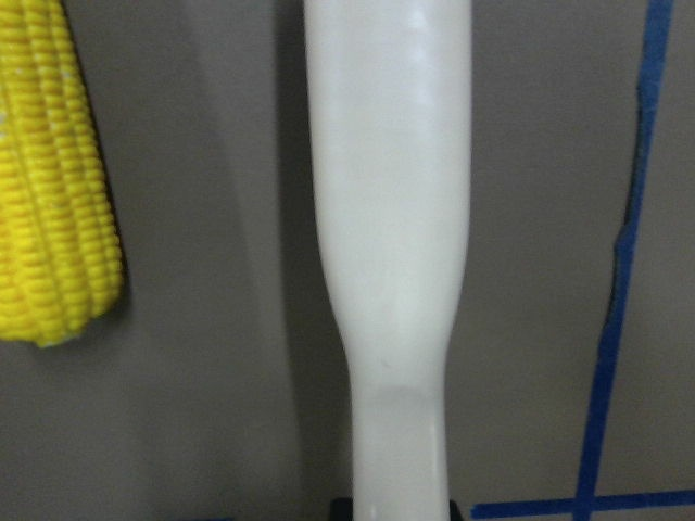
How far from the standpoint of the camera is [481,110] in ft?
0.648

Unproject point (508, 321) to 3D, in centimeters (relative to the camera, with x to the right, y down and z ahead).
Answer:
(7.2, 2.8, 22.7)

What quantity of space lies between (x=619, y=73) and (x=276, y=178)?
141mm

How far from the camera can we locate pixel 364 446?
0.413ft

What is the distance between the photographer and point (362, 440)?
0.415 feet

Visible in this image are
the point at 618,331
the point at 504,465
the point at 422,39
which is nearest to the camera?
the point at 422,39

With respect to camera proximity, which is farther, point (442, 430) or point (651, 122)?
point (651, 122)

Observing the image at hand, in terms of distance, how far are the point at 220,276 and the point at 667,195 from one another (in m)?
0.192

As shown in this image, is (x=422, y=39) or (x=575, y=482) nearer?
(x=422, y=39)

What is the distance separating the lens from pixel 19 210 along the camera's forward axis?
0.162m

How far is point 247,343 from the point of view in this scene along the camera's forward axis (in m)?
0.224

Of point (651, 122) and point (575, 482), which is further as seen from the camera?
point (575, 482)

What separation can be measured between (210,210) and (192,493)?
14.4 centimetres

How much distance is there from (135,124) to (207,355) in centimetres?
10.2

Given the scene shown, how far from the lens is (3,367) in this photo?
0.222m

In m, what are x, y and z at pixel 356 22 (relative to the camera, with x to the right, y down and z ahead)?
(0.002, -0.053, 0.113)

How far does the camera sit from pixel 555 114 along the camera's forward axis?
19.9cm

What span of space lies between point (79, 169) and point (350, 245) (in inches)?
4.43

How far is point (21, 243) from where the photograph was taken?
0.536 feet

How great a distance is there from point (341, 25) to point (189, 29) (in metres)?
0.094

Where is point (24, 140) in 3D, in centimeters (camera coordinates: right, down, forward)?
(-10.5, -3.8, 16.1)

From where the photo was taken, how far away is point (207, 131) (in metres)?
0.195

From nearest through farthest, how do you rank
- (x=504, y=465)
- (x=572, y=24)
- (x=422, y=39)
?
1. (x=422, y=39)
2. (x=572, y=24)
3. (x=504, y=465)
